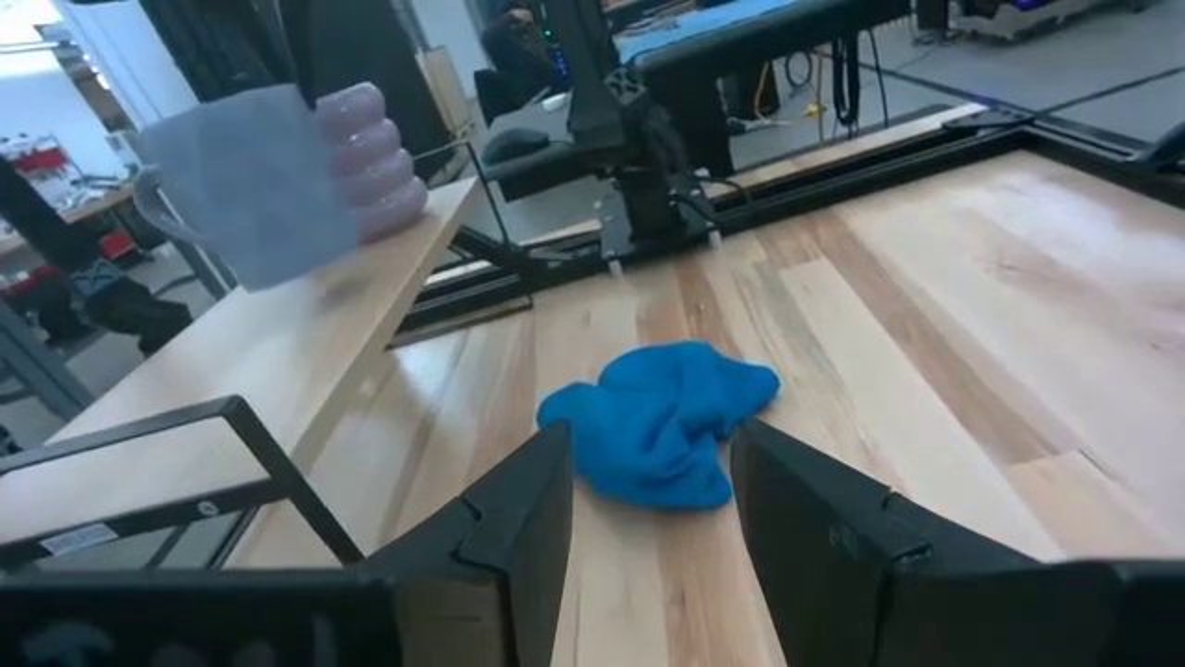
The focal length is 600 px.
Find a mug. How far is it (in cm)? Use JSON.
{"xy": [236, 158], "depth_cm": 33.0}
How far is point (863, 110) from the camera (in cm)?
135.0
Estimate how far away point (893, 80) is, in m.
3.826
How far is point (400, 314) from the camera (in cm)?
35.0
